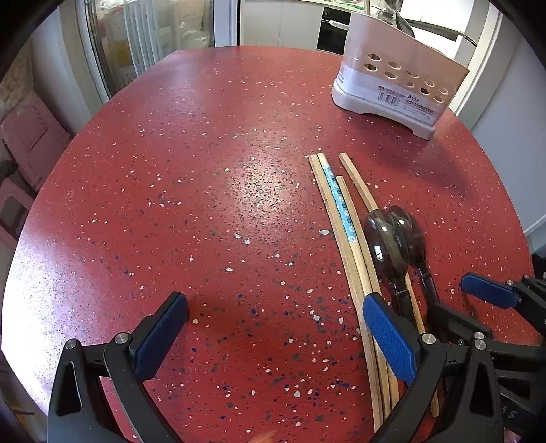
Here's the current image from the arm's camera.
Between the white plastic utensil holder seen at column 392, row 85 and the spot at pixel column 233, row 259, the object deeper in the scene is the white plastic utensil holder seen at column 392, row 85.
The counter seen at column 205, row 204 appears at a camera distance of one hundred forty-two millimetres.
The z-distance from the camera to the spot at pixel column 253, row 213 is one hundred forty-one millimetres.
The camera sees the spot at pixel column 260, row 145 at a depth of one hundred seventy-four millimetres.
Looking at the spot at pixel column 127, row 262 and the spot at pixel column 377, row 104, the one further back is the spot at pixel column 377, row 104.
